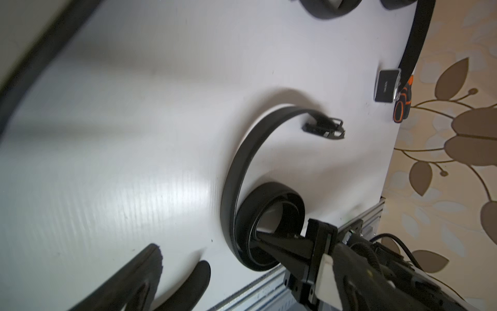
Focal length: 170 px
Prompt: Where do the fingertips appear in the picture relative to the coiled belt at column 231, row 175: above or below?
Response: below

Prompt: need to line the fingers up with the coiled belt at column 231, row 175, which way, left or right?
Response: left

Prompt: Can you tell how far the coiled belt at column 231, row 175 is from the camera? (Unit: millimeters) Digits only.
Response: 215

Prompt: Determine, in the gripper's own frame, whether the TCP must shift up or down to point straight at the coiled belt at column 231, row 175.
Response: down

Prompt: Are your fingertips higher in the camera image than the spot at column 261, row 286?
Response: yes

